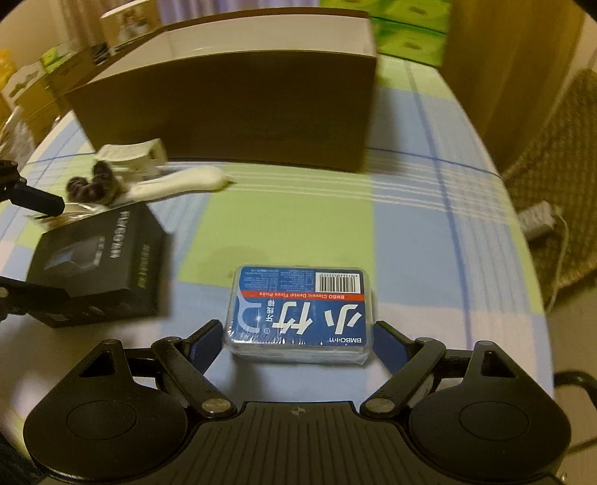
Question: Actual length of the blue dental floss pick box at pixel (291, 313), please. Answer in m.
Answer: 0.071 m.

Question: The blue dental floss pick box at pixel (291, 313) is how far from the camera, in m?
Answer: 0.134 m.

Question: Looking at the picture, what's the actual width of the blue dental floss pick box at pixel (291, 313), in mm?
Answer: 49 mm.

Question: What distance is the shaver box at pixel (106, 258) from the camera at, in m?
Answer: 0.160 m.

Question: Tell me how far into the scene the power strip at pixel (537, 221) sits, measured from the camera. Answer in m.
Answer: 0.462 m.

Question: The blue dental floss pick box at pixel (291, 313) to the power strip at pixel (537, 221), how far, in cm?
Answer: 65.1 cm.

